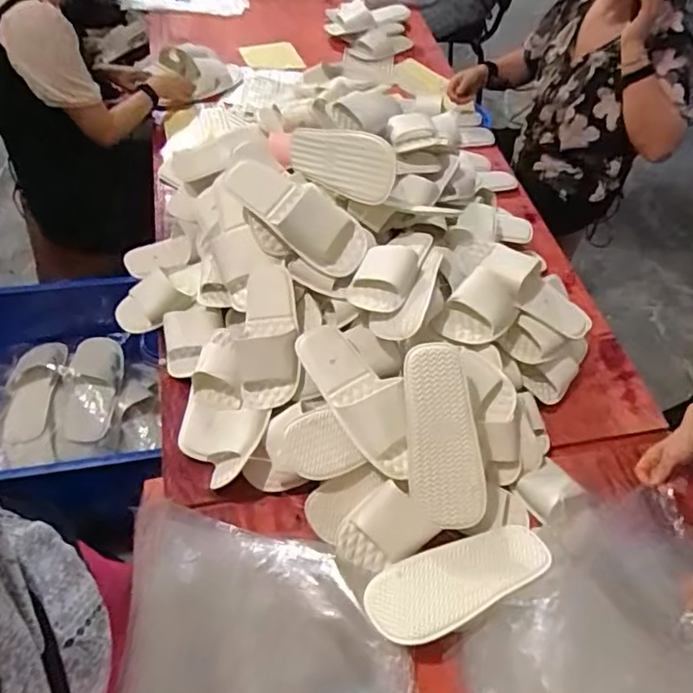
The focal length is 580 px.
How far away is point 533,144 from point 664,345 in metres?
0.984

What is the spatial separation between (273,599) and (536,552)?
39.9cm

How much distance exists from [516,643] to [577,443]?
43.5 cm

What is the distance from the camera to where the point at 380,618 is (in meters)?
0.801

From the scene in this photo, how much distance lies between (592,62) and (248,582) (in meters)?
1.455

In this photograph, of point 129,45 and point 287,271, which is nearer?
point 287,271

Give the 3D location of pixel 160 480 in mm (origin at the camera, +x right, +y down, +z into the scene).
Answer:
(-310, 224, 963)

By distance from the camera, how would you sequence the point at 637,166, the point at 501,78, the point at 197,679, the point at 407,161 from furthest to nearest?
the point at 637,166
the point at 501,78
the point at 407,161
the point at 197,679

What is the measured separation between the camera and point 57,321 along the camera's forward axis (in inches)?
57.77

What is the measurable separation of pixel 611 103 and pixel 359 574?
128.2 cm

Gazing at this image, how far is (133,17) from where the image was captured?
202.7cm

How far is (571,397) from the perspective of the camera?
113.9 cm

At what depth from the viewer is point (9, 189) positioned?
7.272ft

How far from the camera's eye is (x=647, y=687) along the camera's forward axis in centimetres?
78.8

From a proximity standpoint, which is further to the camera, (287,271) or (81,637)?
(287,271)

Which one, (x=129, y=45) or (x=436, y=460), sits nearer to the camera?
(x=436, y=460)

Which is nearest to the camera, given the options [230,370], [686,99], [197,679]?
[197,679]

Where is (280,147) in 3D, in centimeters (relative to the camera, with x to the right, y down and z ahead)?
(-14.1, -42.6, 123.7)

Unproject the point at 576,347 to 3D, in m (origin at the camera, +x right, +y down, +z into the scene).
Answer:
(0.445, 0.002, 1.118)

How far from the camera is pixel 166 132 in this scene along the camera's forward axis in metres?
1.601

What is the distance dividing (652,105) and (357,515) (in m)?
1.190

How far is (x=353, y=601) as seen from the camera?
84.8cm

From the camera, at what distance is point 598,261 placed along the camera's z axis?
2.305 m
